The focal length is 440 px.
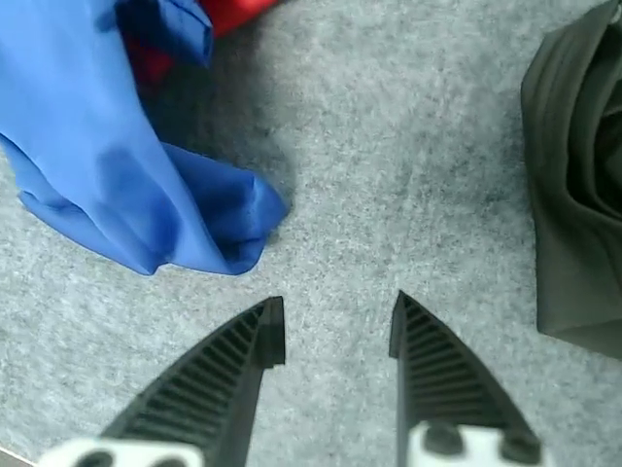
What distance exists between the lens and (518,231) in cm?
21.5

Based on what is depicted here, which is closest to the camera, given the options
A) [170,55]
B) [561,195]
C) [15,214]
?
[561,195]

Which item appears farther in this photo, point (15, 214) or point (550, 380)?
point (15, 214)

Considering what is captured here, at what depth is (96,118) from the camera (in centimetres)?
16.7

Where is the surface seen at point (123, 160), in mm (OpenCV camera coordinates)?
(-72, -29, 170)

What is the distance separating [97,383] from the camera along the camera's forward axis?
0.267m

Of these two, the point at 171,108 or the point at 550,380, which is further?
the point at 171,108

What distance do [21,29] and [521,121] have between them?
0.221 metres

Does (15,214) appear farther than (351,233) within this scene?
Yes

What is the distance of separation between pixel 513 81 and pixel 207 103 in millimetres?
156

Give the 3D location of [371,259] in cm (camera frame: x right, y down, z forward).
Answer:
(3.3, 1.3, 23.0)

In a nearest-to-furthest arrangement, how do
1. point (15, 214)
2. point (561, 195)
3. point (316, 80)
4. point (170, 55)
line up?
1. point (561, 195)
2. point (170, 55)
3. point (316, 80)
4. point (15, 214)

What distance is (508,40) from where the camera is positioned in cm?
20.9

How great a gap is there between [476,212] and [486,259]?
0.024 meters

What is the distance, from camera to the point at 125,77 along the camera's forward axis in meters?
0.156

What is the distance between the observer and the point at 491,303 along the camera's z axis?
0.220m

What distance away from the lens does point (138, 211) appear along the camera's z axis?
0.640 ft

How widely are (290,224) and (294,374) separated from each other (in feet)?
0.272

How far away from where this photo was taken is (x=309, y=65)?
228 mm

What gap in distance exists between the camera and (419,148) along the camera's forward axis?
221mm

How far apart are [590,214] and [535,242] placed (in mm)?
38

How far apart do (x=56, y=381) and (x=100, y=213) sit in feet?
0.464

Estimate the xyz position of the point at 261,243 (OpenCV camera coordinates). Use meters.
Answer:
(-0.024, 0.005, 0.222)
